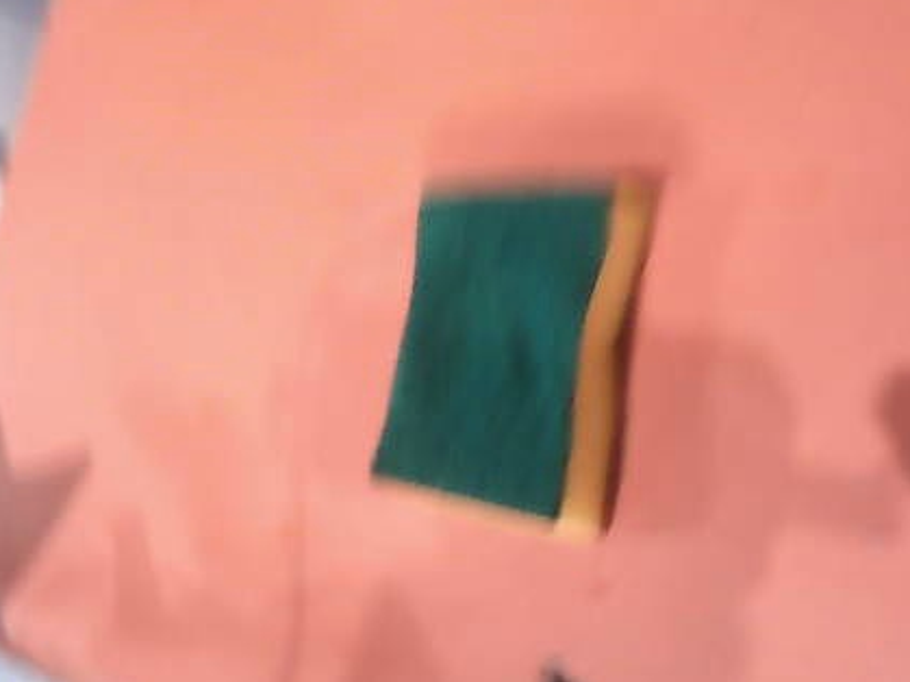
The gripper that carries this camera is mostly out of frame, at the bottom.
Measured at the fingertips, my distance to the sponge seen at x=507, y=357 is 0.214 m.
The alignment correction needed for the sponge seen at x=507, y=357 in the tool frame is 0.056 m to the right and 0.093 m down.
